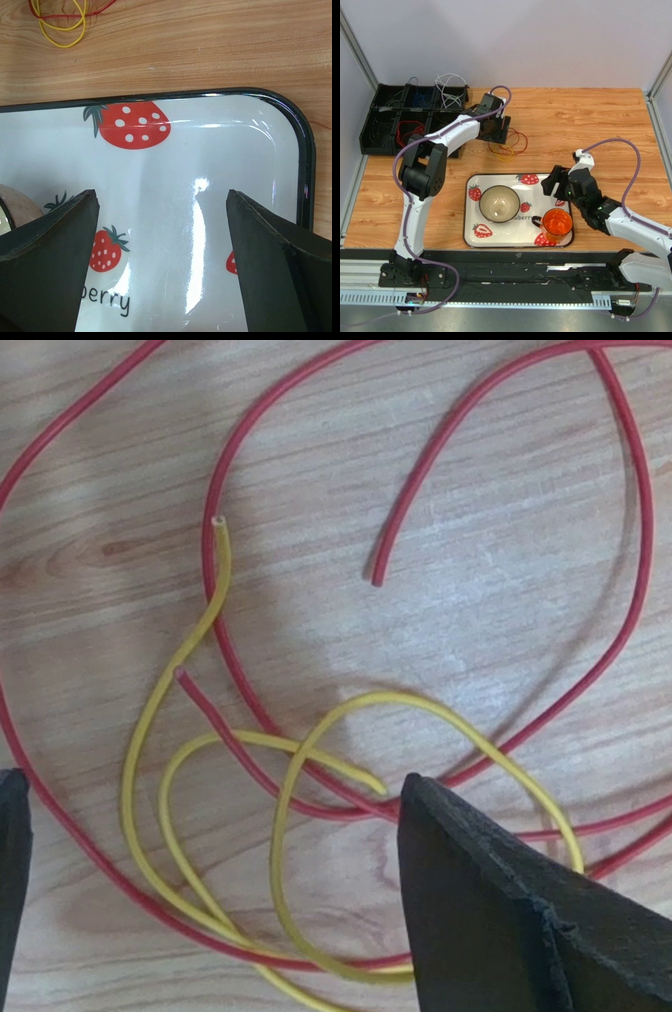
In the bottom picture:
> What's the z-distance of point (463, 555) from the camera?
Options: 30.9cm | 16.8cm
16.8cm
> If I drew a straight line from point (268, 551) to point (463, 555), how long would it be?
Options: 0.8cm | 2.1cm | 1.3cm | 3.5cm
3.5cm
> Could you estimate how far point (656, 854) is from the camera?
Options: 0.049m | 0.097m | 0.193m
0.193m
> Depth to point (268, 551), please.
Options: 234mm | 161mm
161mm
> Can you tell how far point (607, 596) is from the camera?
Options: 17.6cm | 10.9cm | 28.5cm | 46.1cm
17.6cm
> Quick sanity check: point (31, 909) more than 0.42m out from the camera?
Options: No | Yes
No
